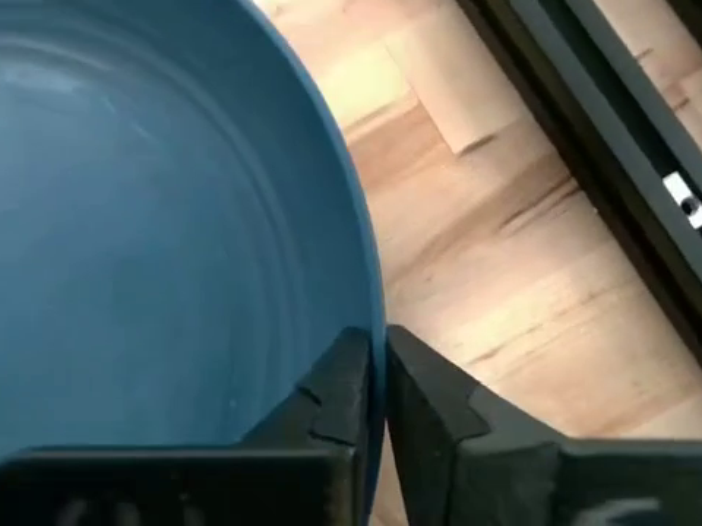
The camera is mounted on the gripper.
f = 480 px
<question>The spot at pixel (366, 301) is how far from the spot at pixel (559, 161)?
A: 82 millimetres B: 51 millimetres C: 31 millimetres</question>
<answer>A</answer>
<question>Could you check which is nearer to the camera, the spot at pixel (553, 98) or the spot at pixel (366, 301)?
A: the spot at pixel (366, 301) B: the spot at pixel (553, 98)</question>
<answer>A</answer>
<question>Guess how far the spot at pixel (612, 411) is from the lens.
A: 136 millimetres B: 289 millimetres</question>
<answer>A</answer>
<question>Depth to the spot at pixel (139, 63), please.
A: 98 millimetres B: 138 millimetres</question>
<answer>B</answer>
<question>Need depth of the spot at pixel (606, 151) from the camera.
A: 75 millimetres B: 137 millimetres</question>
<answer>B</answer>
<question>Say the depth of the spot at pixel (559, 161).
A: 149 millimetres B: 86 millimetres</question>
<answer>A</answer>
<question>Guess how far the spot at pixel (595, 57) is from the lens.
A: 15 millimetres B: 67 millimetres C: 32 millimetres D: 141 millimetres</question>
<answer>D</answer>
